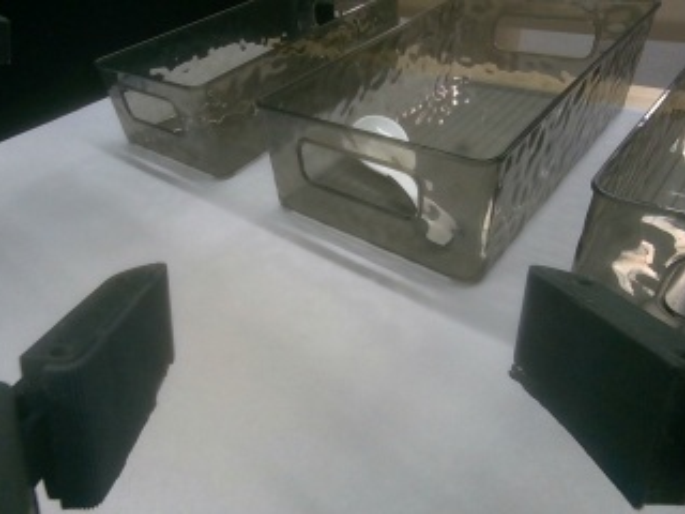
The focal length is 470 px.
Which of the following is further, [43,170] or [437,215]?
[43,170]

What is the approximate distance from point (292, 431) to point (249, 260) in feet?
0.397

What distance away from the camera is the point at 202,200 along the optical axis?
0.345 m

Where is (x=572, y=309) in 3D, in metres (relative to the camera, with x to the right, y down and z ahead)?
(0.039, 0.009, 0.084)

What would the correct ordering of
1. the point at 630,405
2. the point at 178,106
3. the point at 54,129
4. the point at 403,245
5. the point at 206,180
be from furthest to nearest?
the point at 54,129
the point at 206,180
the point at 178,106
the point at 403,245
the point at 630,405

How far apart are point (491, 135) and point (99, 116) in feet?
1.322

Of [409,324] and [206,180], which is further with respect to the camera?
[206,180]

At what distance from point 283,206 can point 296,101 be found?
72 mm

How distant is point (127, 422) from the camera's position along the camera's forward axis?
66 millimetres

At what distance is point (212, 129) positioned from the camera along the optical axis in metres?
0.336

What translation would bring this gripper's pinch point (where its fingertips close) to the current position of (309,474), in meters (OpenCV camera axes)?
(-0.012, 0.080, 0.073)

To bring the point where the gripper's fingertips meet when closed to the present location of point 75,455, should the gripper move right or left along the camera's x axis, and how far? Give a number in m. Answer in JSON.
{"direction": "left", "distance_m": 0.033}

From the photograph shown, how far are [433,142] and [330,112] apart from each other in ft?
0.288

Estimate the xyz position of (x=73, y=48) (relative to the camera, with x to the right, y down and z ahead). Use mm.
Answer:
(-326, -254, 534)

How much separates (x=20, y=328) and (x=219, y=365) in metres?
0.131

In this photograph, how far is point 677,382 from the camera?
67 millimetres

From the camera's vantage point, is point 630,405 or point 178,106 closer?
point 630,405

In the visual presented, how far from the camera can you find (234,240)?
303 millimetres

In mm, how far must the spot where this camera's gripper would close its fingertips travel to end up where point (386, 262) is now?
166

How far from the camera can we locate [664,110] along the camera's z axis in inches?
9.94

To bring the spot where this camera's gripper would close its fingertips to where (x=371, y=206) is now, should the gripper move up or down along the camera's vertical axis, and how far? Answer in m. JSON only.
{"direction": "up", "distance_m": 0.035}

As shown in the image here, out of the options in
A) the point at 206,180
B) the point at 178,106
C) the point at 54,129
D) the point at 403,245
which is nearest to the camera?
the point at 403,245

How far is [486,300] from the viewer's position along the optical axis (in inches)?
9.78

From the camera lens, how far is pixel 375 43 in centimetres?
35.2

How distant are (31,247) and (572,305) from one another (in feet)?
1.156

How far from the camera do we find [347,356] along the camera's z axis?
22.7cm

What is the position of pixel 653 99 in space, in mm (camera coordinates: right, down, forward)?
(254, -129, 403)
